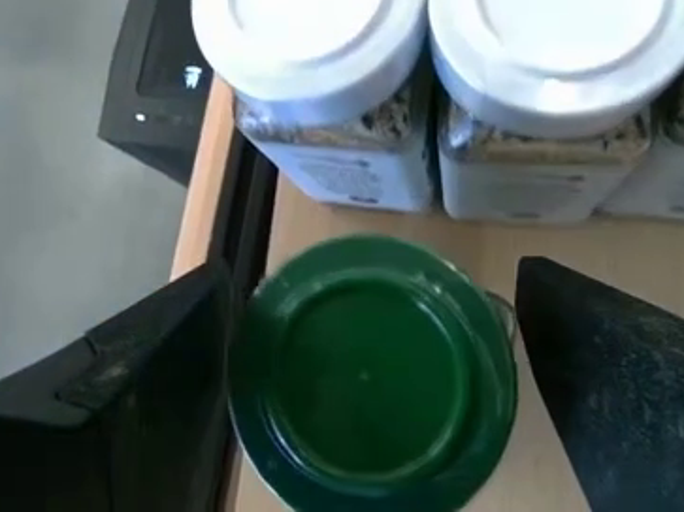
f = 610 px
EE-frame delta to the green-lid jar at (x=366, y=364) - left by 0cm, then down by 0cm, then back by 2cm
